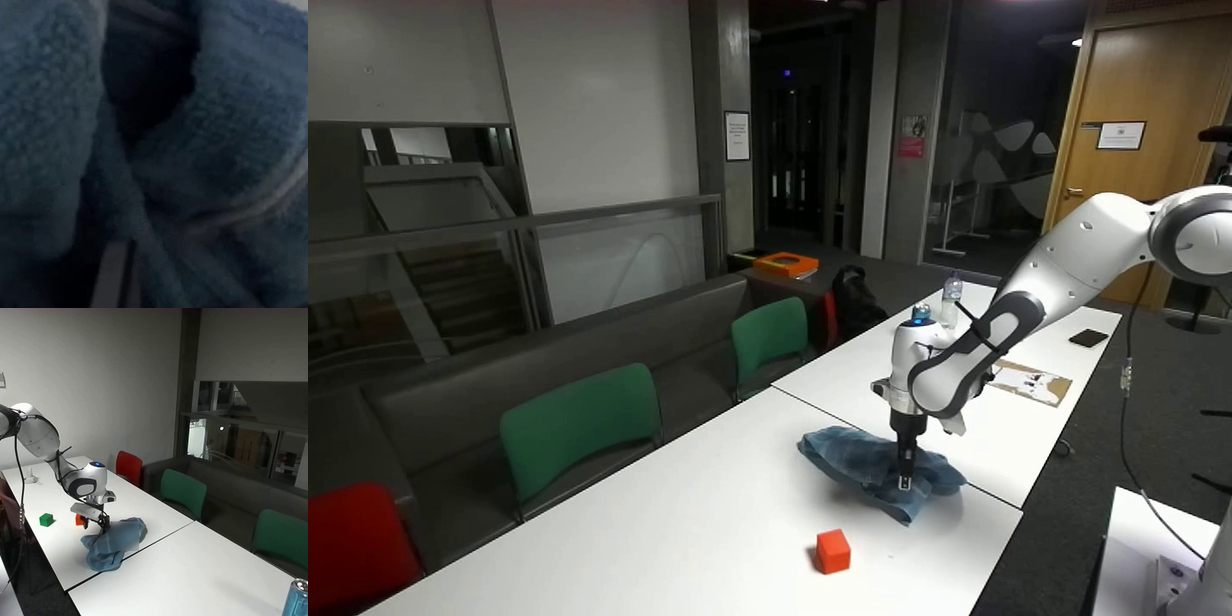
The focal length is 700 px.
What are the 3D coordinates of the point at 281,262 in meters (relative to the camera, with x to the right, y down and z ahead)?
(0.037, 0.031, 0.199)

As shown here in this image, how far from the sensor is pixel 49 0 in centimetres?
12.9

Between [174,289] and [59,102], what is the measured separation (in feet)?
0.262

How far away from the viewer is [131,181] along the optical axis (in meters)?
0.177

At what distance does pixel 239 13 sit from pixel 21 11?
0.194 ft

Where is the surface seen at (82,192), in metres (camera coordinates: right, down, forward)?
(-0.017, 0.009, 0.167)

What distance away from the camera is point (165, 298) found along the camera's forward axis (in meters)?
0.189

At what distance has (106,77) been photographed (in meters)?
0.183

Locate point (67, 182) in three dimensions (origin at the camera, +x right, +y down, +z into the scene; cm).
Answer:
(-1.8, 0.6, 14.4)

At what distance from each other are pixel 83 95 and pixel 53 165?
1.5 centimetres

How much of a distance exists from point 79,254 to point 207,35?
6.1cm

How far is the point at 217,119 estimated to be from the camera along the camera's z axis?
6.42 inches

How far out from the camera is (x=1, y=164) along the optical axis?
5.12 inches

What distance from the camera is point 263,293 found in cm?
21.1

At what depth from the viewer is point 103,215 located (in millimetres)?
173

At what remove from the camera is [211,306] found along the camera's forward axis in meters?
0.206
